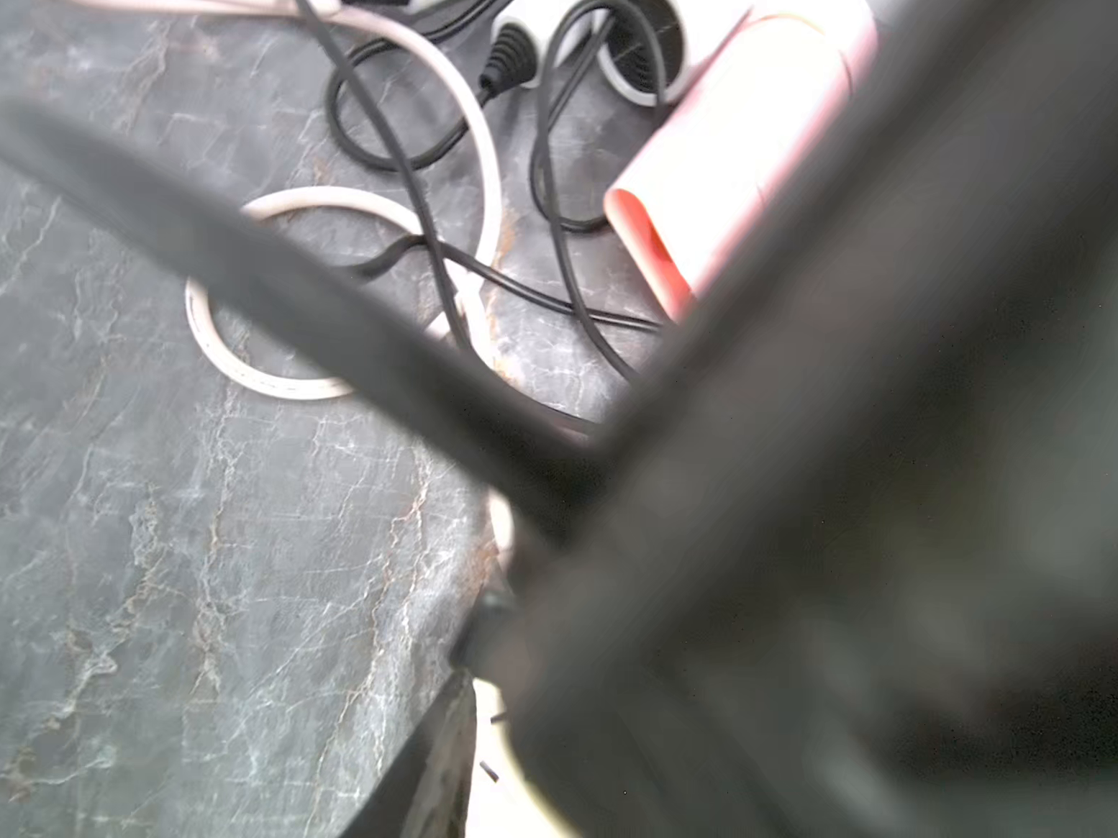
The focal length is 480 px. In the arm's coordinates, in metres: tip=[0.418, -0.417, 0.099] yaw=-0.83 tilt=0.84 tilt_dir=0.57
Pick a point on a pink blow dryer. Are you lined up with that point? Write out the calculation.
Pink blow dryer: pixel (683, 201)
Where the gripper would land, going straight down: (520, 646)
Error right in the picture ≈ 0.054 m
Error up in the picture ≈ 0.152 m
Picture right, in the arm's axes = (cos(yaw), sin(yaw)) = (cos(-0.83), sin(-0.83)) = (0.675, -0.738)
Picture up, in the arm's axes = (-sin(yaw), cos(yaw)) = (0.738, 0.675)
Move = error right × picture right + error up × picture up = 0.054 × (0.675, -0.738) + 0.152 × (0.738, 0.675) = (0.149, 0.063) m
New position = tip + move = (0.418, -0.417) + (0.149, 0.063) = (0.567, -0.354) m
Length of the move = √(0.149² + 0.063²) = 0.162 m
Lined up (within 0.02 m)? 0.162 ≥ 0.02, so no
